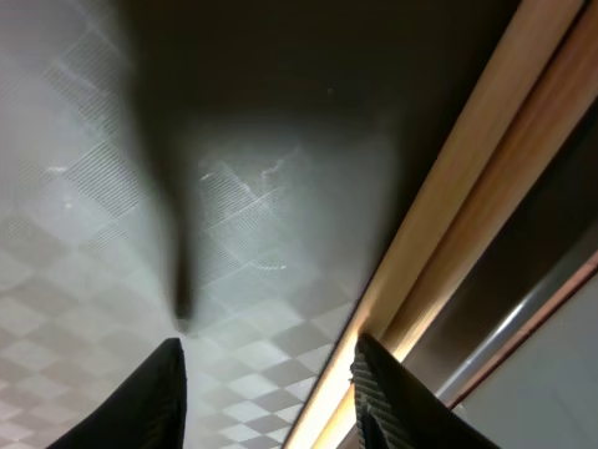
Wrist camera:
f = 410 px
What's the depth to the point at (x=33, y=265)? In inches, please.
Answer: Approx. 3.2in
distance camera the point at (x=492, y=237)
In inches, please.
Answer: Approx. 3.1in
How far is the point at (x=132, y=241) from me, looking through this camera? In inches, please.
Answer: Approx. 3.1in
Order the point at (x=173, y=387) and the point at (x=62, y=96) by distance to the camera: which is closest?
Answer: The point at (x=62, y=96)
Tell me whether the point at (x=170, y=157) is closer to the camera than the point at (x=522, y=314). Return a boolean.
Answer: True
